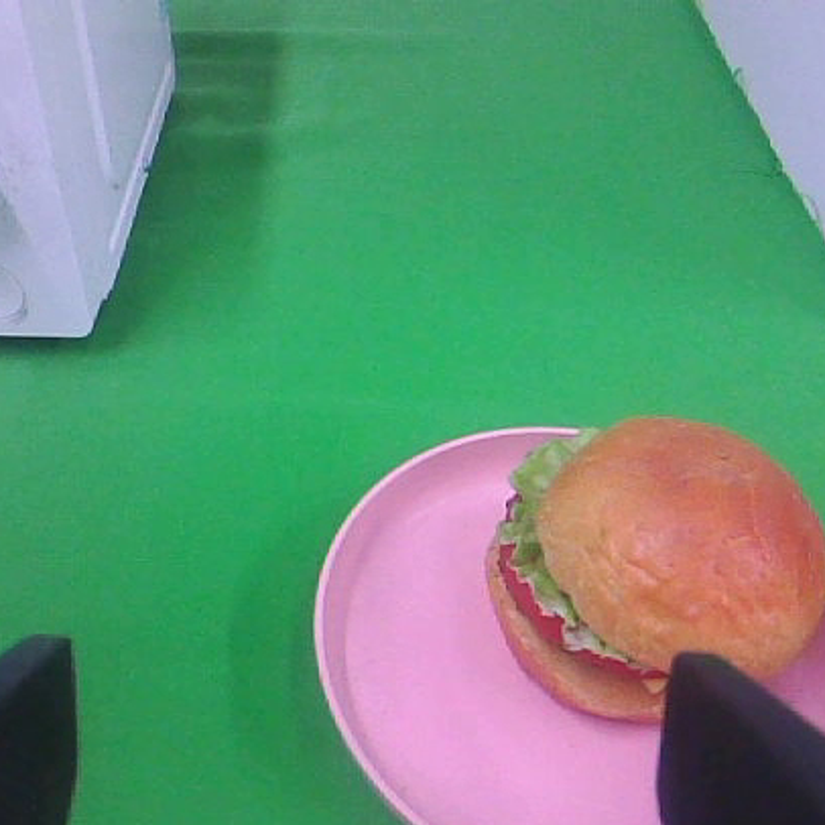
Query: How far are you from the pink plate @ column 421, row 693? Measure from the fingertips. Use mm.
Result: 272
